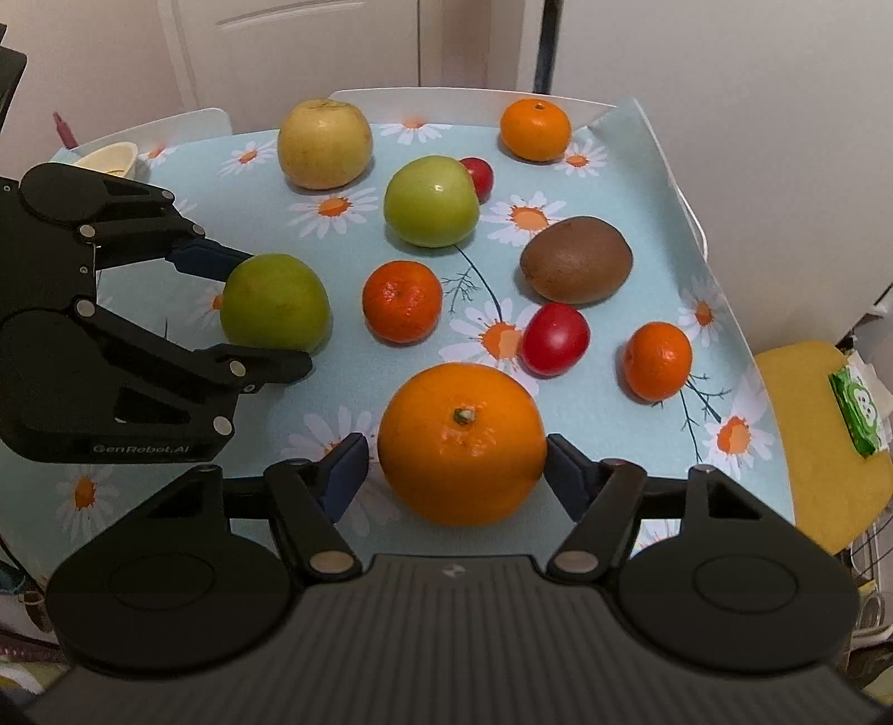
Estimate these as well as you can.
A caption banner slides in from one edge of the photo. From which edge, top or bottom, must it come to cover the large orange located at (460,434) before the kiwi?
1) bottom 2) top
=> 1
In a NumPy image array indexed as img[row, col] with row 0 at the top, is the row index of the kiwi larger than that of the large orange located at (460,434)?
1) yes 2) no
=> 2
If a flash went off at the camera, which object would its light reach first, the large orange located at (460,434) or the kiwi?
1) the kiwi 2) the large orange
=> 2
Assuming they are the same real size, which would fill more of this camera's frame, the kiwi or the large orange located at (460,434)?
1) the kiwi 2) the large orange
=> 2
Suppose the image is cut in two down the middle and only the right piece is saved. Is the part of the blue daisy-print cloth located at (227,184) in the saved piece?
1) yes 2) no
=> 2
